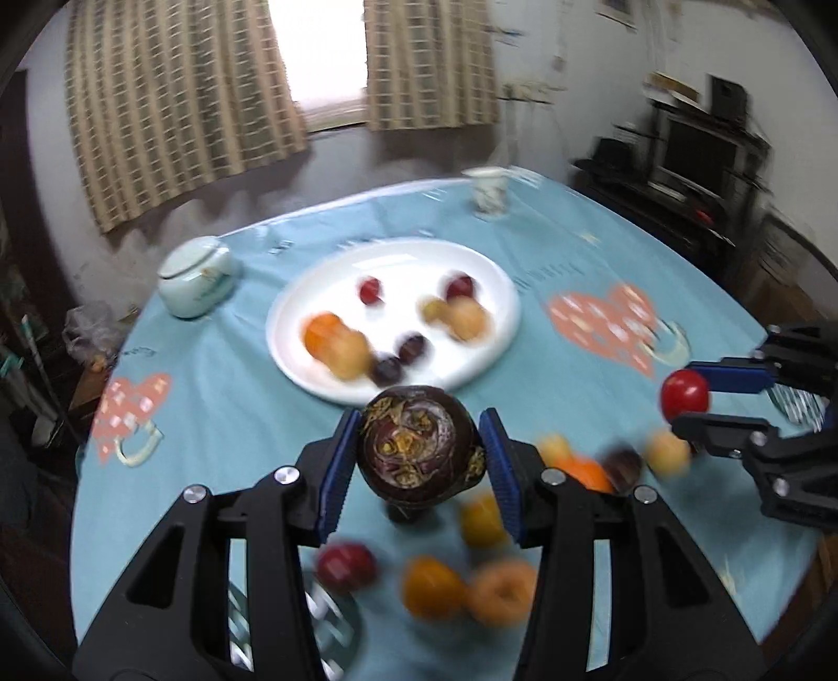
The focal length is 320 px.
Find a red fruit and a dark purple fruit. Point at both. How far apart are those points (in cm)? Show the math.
Red fruit: at (683, 392), depth ≈ 12.0 cm
Dark purple fruit: at (419, 446), depth ≈ 10.1 cm
Difference across the image ≈ 13.3 cm
Depth difference = 12.0 - 10.1 = 1.9 cm
Distance = √(difference across the image² + depth difference²) = √(13.3² + 1.9²) = 13.4 cm
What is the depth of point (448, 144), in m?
1.039
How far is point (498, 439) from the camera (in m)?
0.098
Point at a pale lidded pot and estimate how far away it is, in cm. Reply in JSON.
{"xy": [194, 283], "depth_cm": 36.0}
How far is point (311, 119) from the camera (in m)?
0.859
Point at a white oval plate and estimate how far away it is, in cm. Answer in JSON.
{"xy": [492, 278], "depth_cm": 34.4}
